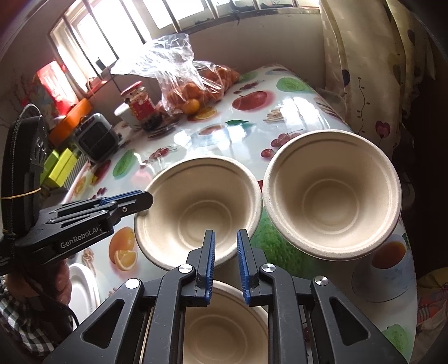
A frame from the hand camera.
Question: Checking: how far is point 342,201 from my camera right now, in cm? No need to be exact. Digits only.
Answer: 15

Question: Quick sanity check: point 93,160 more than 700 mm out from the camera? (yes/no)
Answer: No

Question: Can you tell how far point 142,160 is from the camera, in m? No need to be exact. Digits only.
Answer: 0.34

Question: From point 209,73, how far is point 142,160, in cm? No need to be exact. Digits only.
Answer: 27

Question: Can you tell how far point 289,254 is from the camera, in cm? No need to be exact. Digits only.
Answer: 15

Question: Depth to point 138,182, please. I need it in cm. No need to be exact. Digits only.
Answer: 30

